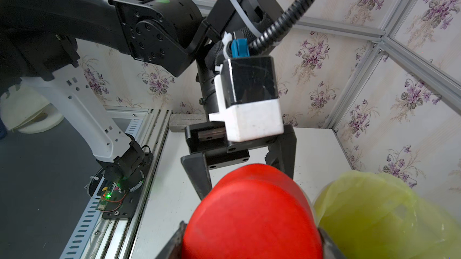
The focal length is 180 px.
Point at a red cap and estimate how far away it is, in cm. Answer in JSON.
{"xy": [253, 251], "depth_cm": 7.4}
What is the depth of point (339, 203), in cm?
30.9
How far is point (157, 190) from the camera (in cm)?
53.6
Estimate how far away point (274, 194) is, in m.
0.077
